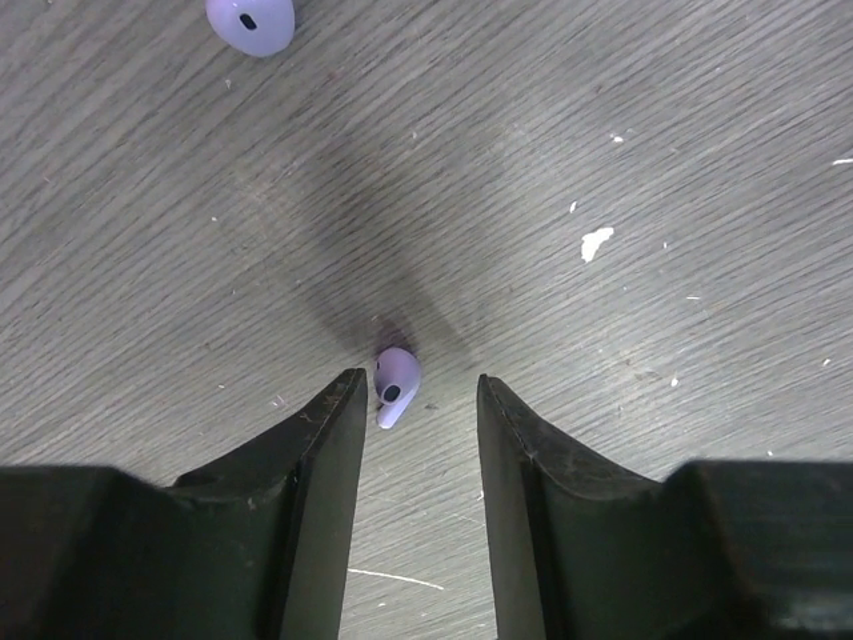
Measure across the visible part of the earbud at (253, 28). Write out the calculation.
Physical size ≈ 1.5 cm
Edge pixels: (213, 28), (293, 28)
Size in the image = 293 - 213 = 80 px
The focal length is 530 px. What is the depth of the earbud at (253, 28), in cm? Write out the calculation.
Depth = focal length * physical size / size in the image = 530 * 1.5 / 80 = 9.9 cm
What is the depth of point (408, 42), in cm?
10.7
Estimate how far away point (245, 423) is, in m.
0.17
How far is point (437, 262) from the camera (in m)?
0.14
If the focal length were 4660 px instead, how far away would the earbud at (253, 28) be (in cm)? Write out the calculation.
Depth = focal length * physical size / size in the image = 4660 * 1.5 / 80 = 87.4 cm
